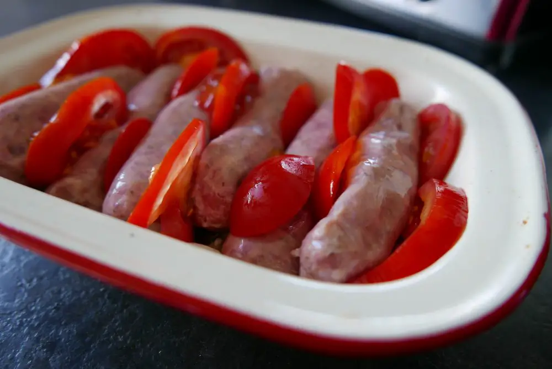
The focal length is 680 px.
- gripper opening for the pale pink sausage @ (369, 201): 0.03 m
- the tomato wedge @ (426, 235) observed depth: 0.29 m
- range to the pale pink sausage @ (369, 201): 0.30 m
